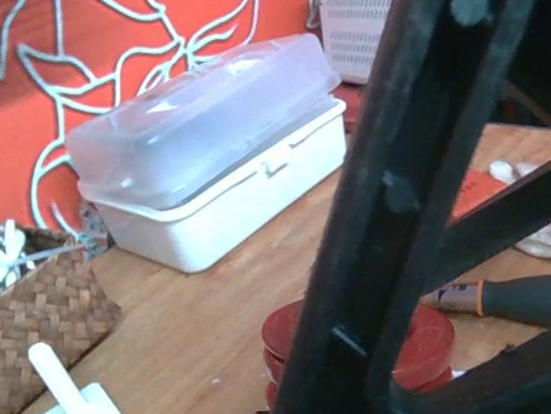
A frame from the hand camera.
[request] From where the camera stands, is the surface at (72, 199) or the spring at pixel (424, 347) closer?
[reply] spring at pixel (424, 347)
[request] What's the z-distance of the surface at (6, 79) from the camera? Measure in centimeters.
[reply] 57.6
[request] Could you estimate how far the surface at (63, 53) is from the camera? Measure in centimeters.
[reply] 60.9
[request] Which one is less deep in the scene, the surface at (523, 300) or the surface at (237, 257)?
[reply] surface at (523, 300)
